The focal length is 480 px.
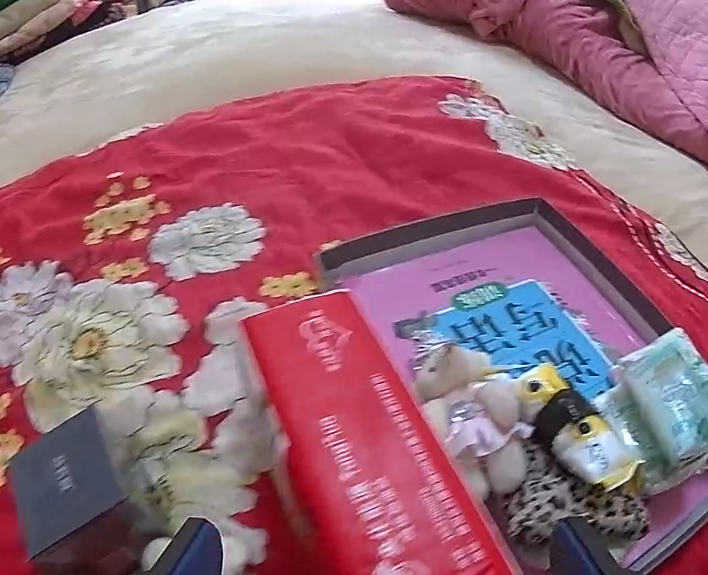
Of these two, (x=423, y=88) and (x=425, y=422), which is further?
(x=423, y=88)

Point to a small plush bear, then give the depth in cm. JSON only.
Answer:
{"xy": [472, 412], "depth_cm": 26.0}

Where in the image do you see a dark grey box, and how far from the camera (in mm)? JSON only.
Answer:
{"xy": [69, 486], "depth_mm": 212}

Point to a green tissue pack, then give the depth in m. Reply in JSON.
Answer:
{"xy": [676, 410], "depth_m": 0.224}

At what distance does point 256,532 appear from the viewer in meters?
0.247

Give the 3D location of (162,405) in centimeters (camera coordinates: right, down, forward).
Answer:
(-13.5, 7.7, 31.1)

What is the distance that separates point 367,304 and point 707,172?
0.601 metres

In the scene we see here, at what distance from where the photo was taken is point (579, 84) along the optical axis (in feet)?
2.486

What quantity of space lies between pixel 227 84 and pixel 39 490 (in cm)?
69.7

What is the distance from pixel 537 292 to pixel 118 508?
338 mm

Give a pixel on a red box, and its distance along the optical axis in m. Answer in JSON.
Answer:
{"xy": [385, 471], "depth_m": 0.192}

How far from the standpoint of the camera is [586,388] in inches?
12.12

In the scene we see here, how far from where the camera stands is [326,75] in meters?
0.738

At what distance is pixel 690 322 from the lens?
34.7 cm

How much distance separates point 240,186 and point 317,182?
82 millimetres

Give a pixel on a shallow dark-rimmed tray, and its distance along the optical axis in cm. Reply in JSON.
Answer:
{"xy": [518, 215], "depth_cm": 42.9}

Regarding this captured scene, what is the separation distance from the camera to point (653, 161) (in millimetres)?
577

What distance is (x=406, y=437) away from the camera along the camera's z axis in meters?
0.204

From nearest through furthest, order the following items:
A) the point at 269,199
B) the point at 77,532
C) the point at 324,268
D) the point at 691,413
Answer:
the point at 77,532, the point at 691,413, the point at 324,268, the point at 269,199

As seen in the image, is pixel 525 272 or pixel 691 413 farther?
pixel 525 272

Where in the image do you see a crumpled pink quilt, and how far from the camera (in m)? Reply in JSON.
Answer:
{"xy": [707, 104], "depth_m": 0.588}

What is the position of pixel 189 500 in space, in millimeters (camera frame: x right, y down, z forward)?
(-105, 126, 265)

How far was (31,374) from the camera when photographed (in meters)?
0.339
